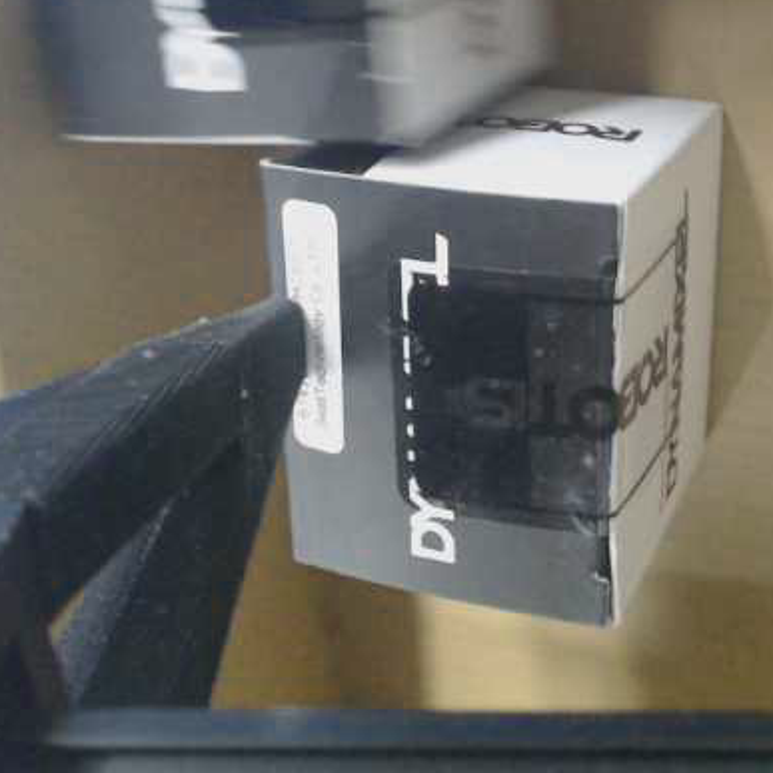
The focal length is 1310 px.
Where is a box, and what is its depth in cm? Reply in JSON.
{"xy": [502, 282], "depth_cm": 15.3}
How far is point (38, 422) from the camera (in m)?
0.109
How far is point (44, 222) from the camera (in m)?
0.173
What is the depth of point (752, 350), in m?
0.207
